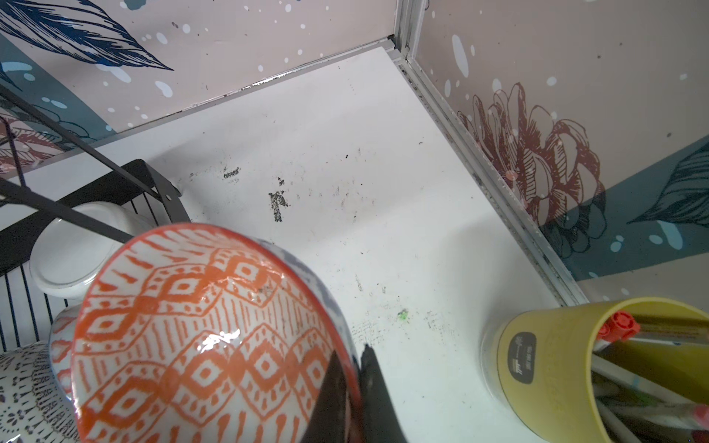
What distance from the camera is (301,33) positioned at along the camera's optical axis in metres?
0.447

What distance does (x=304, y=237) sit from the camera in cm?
35.0

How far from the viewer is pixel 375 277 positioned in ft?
1.079

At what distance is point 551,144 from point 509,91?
9.0cm

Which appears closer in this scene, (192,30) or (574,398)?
(574,398)

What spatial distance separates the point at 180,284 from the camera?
0.117 m

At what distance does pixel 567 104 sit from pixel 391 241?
0.255 m

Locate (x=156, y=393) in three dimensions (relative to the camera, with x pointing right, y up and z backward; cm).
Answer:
(-9.2, -7.6, -11.6)

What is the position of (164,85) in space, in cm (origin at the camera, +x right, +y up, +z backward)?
(-32.1, 21.1, -42.2)

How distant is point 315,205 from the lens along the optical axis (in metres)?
0.367

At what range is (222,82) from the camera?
0.457 meters

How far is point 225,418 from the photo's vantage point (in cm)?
12.2

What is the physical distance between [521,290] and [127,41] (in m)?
0.635

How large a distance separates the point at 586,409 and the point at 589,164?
25.7 cm

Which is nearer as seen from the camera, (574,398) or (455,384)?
(574,398)

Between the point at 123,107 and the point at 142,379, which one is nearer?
the point at 142,379

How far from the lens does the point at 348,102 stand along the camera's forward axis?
0.437 meters
